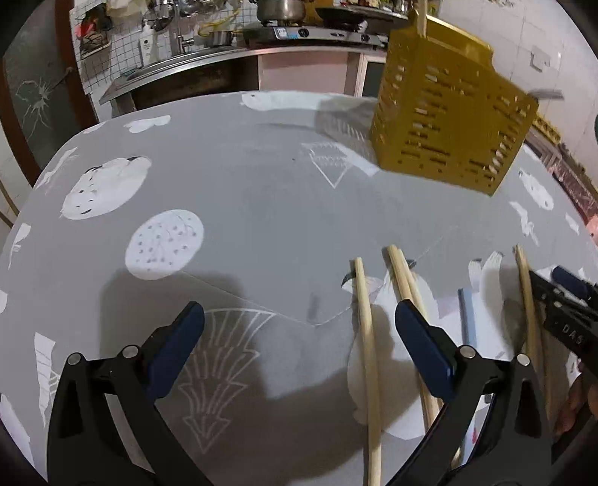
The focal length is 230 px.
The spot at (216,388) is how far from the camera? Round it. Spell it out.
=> nine centimetres
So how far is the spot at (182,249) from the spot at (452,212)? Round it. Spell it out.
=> twenty-one centimetres
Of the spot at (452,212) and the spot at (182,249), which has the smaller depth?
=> the spot at (182,249)
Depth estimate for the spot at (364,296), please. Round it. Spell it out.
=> twelve centimetres
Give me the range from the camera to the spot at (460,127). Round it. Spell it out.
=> fifteen centimetres
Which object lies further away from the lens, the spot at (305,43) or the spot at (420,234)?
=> the spot at (305,43)
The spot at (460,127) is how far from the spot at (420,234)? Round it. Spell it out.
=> eleven centimetres
